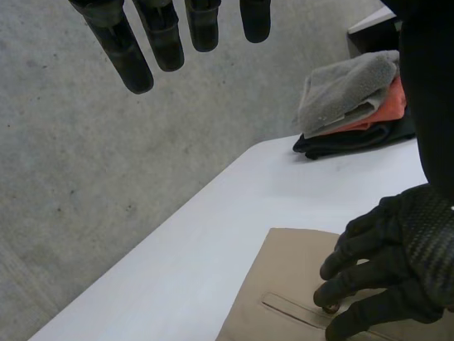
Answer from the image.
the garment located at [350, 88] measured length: 18.9 cm.
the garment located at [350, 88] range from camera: 56.7 cm.
